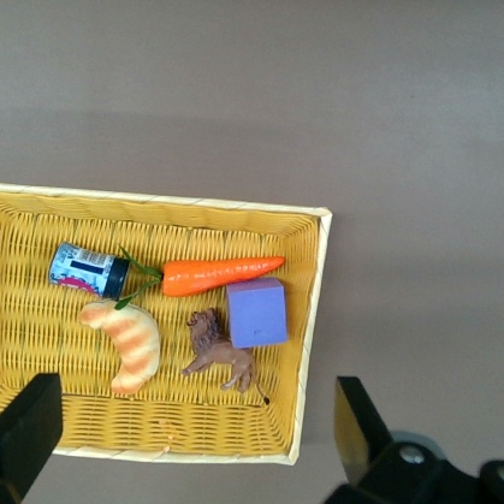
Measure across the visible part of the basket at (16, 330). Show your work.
Actual size ≈ 27.7 cm
Edges: (122, 458), (142, 195)
Apparent size = √((142 − 122)² + (458 − 195)²) = 264 px
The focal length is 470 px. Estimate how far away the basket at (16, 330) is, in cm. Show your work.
Distance = focal length × actual size ÷ apparent size = 470 × 27.7 ÷ 264 = 49.3 cm
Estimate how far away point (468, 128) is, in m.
0.550
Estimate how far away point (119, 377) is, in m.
0.541
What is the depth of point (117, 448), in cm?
49.4
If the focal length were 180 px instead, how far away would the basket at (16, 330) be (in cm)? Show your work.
Distance = focal length × actual size ÷ apparent size = 180 × 27.7 ÷ 264 = 18.9 cm
